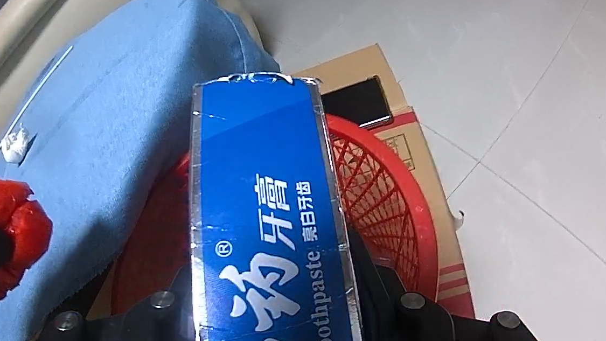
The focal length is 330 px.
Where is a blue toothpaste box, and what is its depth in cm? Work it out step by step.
Location: (267, 211)
Edge pixels: (189, 240), (345, 224)
Size in the image = sqrt((345 - 189)^2 + (240 - 224)^2) = 157 px
True size: about 4.1 cm
Depth = focal length * true size / size in the image = 330 * 4.1 / 157 = 8.6 cm
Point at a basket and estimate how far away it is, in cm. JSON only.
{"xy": [402, 201], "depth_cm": 18.6}
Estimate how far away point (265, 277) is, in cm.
7.8
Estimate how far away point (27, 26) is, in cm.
66.7
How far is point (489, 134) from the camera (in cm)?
73.8
